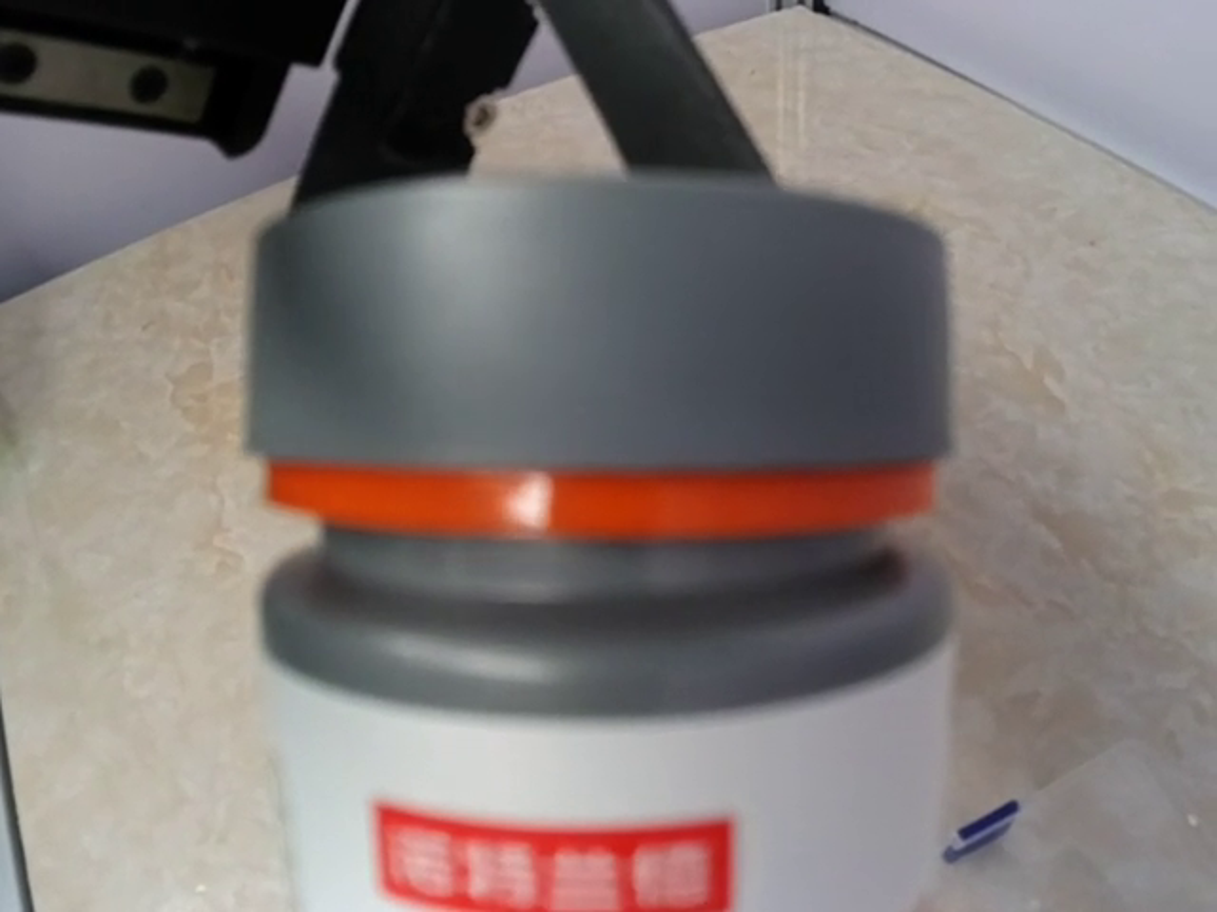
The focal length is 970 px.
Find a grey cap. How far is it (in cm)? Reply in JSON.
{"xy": [594, 323], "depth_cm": 4.6}
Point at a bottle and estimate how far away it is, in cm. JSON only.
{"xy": [611, 646], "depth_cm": 4.8}
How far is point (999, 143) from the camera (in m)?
0.599
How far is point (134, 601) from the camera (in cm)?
40.9
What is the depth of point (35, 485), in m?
0.470
